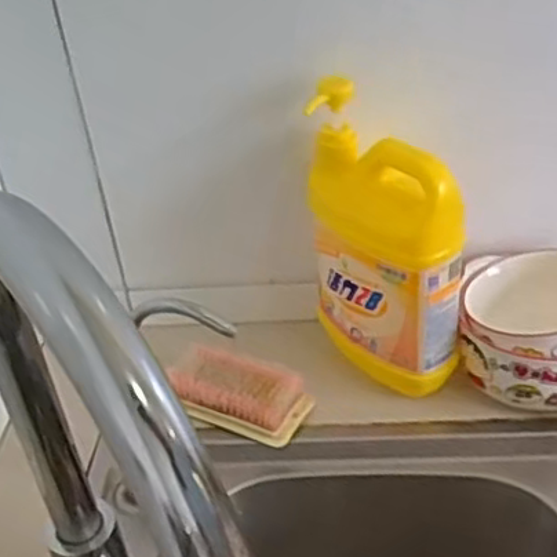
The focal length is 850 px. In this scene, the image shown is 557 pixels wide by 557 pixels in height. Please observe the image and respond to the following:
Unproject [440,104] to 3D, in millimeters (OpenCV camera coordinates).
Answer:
(154, -166, 810)

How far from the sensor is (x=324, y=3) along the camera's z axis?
703 millimetres

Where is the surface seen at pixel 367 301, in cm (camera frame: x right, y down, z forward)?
(7.3, 1.9, 69.1)

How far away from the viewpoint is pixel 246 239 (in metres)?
0.799

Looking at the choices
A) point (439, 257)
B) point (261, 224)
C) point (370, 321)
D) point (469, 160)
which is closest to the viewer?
point (439, 257)

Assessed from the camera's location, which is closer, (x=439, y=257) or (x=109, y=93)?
(x=439, y=257)

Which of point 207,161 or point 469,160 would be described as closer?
point 207,161

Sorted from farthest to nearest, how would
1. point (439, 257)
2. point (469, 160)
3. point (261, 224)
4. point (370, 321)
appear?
point (469, 160) > point (261, 224) > point (370, 321) > point (439, 257)

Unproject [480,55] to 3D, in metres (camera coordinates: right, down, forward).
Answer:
(0.180, -0.198, 0.758)

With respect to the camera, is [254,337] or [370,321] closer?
[370,321]

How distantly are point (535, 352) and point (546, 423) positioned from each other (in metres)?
0.079

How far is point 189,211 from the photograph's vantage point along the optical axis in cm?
78.3

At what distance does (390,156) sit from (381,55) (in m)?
0.175

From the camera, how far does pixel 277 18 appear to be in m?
0.717

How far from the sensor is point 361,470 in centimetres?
69.7

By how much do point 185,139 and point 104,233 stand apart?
117 millimetres

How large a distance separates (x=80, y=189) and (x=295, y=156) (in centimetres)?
19.3

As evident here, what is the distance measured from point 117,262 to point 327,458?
27.2 cm

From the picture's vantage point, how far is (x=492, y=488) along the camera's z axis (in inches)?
26.75

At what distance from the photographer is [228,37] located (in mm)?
710

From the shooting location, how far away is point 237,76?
72.8cm

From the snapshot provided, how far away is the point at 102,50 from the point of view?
69.7 centimetres

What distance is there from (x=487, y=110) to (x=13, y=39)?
0.434 metres
